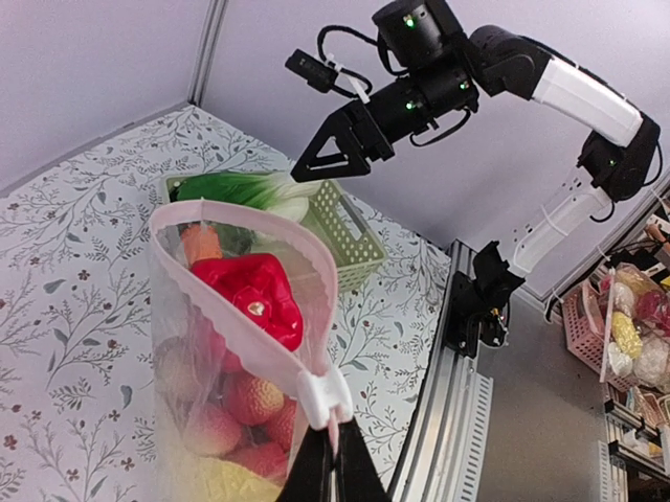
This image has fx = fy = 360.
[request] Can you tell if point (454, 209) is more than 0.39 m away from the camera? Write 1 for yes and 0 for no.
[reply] 1
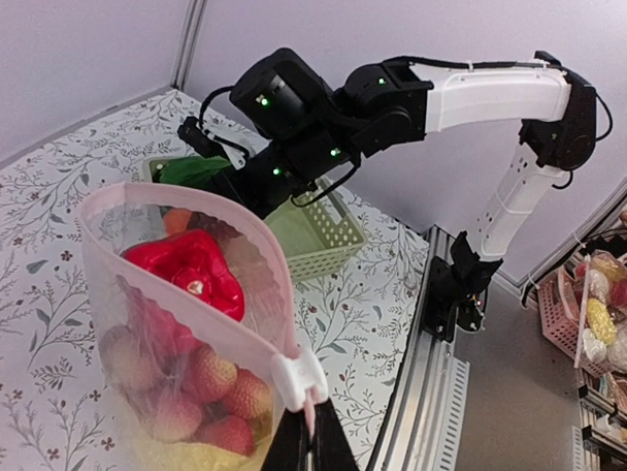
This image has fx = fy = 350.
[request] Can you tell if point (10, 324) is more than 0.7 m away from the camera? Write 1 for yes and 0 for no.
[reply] 0
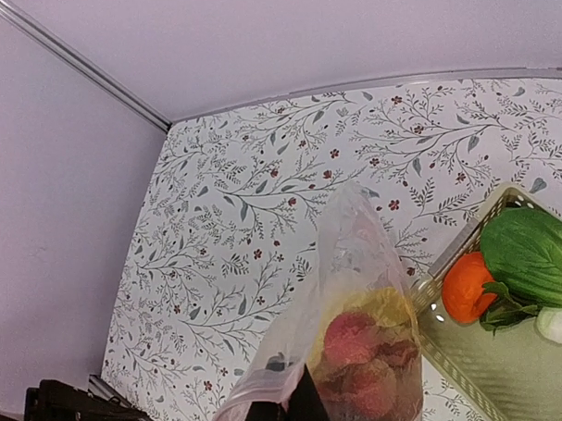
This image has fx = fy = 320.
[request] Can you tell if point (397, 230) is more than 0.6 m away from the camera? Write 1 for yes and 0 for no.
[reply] 0
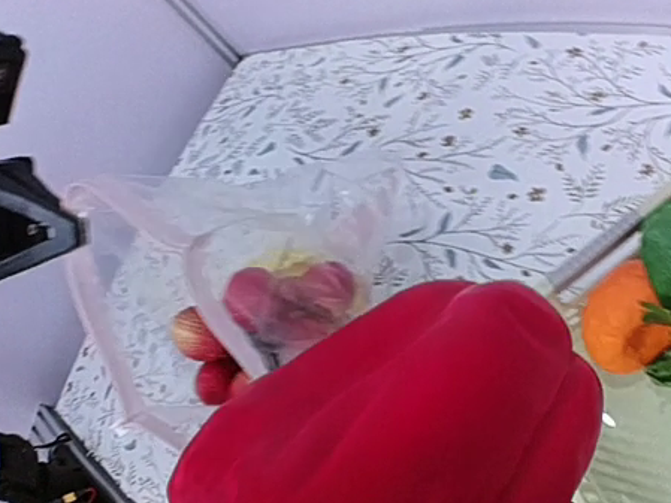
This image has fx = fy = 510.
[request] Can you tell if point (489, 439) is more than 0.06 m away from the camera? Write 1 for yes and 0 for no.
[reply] 1
